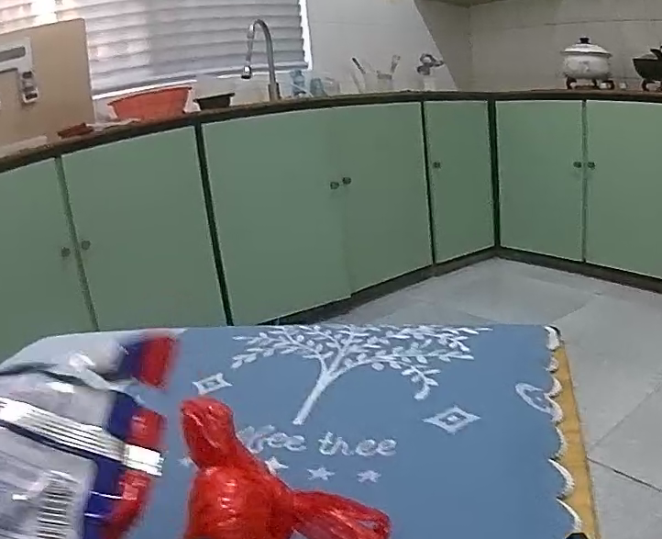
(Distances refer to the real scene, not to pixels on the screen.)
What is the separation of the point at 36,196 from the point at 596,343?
1686 millimetres

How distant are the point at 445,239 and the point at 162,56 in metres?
1.409

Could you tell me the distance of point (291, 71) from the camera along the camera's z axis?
244.5cm

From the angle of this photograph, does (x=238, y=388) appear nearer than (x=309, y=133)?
Yes

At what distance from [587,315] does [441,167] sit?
0.878m

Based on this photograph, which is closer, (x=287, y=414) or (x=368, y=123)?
(x=287, y=414)

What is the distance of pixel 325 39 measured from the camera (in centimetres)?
251.9

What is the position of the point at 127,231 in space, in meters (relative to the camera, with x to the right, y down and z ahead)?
(-0.599, -0.131, 1.600)

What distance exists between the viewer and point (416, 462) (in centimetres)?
28.6

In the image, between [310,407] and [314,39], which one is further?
[314,39]

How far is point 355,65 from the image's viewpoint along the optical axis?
2623 mm

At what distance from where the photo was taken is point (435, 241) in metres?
2.354

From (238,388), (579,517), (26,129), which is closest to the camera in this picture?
(579,517)

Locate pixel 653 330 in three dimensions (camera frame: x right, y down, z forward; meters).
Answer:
(1.043, 0.157, 1.616)

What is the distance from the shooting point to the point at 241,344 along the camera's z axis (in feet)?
1.566

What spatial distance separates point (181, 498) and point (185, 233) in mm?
1497

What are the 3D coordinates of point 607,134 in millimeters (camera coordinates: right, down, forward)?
(1059, -581, 2005)

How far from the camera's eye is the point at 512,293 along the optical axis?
208.3 centimetres

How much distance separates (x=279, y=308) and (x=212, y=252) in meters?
0.328

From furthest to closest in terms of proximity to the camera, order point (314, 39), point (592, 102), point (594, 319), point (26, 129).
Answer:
point (314, 39), point (592, 102), point (594, 319), point (26, 129)

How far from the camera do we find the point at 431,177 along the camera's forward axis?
2292 mm

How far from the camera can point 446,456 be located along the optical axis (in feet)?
0.938

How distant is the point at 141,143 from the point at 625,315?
1.658 metres
